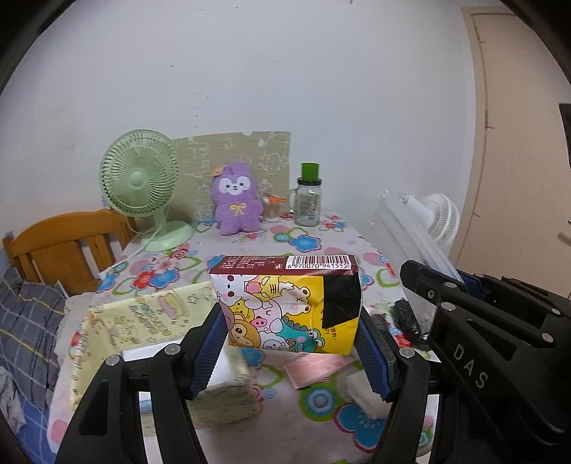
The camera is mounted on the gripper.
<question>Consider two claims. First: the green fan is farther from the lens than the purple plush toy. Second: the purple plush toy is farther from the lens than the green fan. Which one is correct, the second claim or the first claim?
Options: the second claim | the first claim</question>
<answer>the second claim</answer>
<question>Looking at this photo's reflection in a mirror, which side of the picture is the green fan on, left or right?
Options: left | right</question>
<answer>right</answer>
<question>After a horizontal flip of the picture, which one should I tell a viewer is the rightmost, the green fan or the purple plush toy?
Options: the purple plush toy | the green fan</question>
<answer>the green fan</answer>
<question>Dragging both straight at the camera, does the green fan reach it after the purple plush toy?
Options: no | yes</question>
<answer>no</answer>
